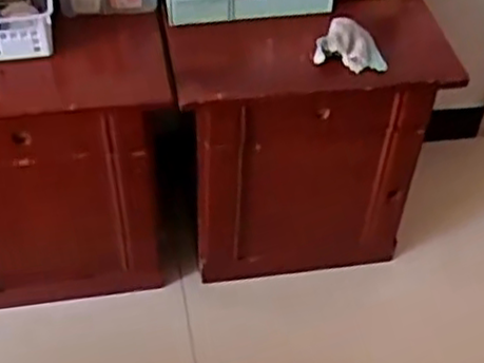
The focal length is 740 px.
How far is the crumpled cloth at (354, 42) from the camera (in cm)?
118.6
